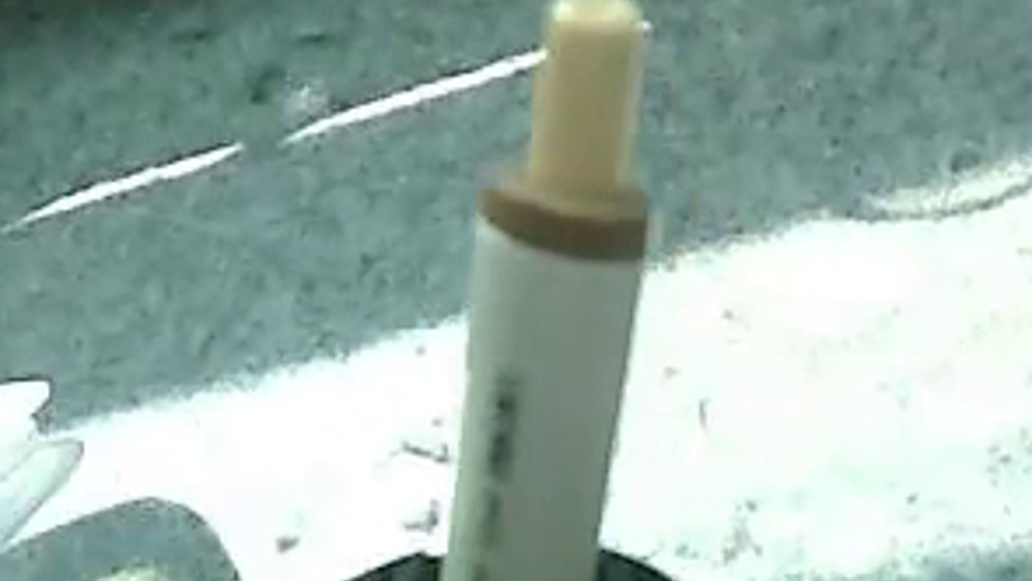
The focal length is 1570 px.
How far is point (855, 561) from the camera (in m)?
0.31
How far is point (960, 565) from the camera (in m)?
0.30
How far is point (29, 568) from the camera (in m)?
0.36
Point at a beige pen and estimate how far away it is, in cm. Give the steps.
Position in the image: (529, 337)
Edge pixels: (446, 557), (596, 577)
Apparent size = sqrt((596 - 446)^2 + (577 - 557)^2) = 151 px
Real size ≈ 1.1 cm
Depth = focal length * real size / apparent size = 1570 * 1.1 / 151 = 11.4 cm
